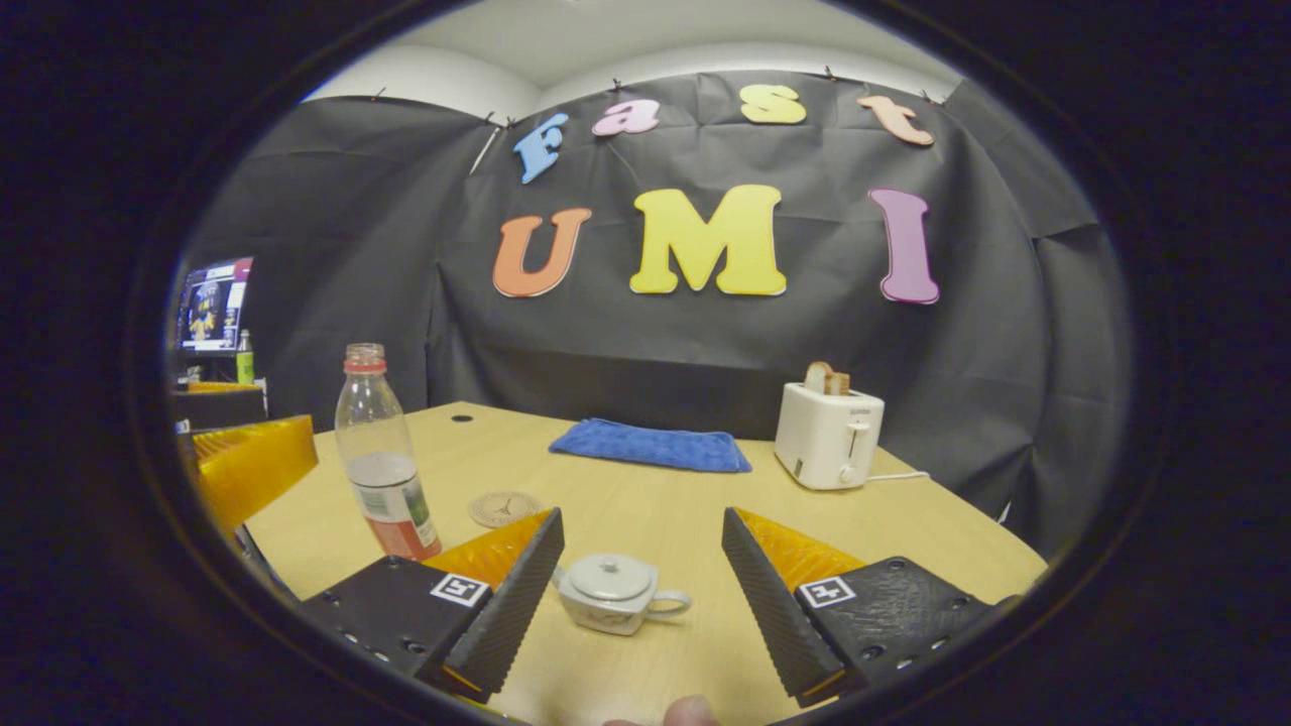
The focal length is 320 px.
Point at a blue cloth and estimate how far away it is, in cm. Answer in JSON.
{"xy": [651, 447], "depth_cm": 58.7}
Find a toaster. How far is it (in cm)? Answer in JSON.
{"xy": [827, 435], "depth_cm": 41.3}
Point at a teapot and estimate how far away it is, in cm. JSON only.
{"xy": [612, 593], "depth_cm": 15.8}
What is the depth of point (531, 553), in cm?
9.6
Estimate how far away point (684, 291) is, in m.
0.710
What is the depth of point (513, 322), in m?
0.846
